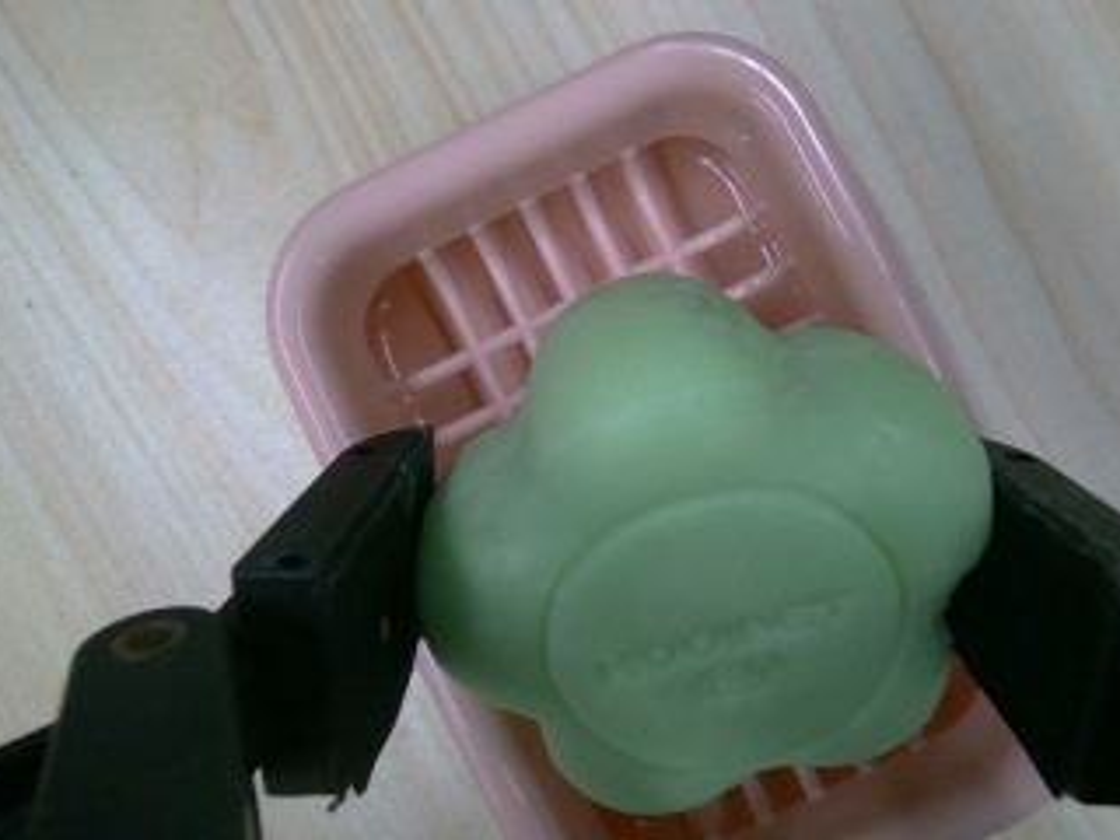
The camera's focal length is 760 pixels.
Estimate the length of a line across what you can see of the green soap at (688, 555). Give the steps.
Real size: about 5.7 cm
Opposite edges: (448, 475), (946, 641)
Size in pixels = sqrt((946 - 448)^2 + (641 - 475)^2) = 525 px
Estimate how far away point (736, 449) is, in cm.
6.6
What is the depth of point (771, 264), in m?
0.116
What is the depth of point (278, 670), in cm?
6.5
